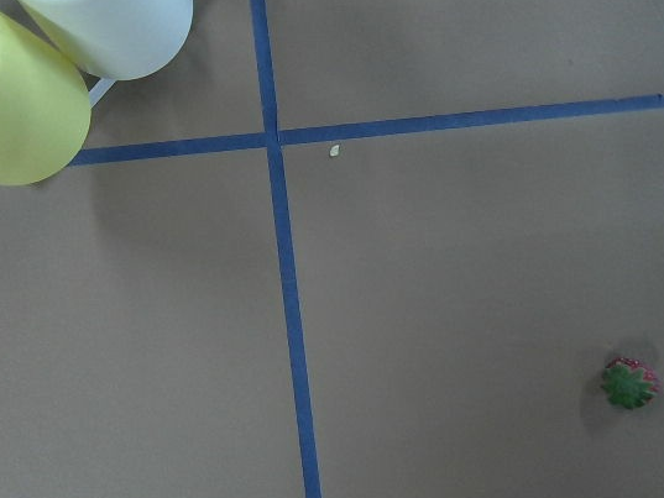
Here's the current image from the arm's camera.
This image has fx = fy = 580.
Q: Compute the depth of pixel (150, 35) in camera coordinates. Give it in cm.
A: 26 cm
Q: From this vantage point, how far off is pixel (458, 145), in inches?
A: 15 in
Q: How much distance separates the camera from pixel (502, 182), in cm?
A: 38 cm
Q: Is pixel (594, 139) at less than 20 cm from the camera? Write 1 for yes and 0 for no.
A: 0
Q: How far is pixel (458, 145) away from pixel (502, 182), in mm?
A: 39 mm
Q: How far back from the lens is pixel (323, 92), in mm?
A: 377 mm
